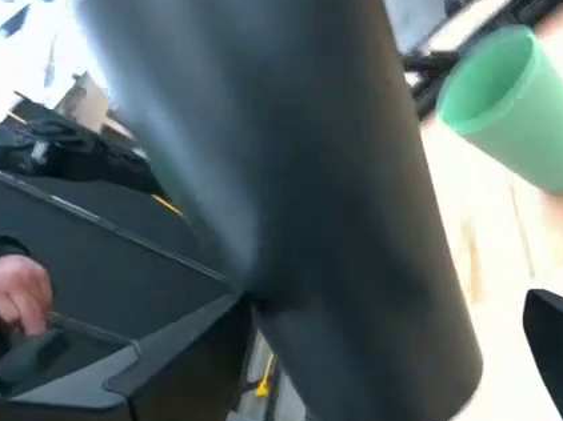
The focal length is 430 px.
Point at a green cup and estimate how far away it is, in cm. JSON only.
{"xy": [507, 104], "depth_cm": 28.2}
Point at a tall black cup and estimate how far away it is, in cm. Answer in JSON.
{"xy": [258, 87], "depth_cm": 8.5}
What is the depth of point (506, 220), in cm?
40.1
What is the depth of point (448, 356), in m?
0.116
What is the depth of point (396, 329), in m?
0.107
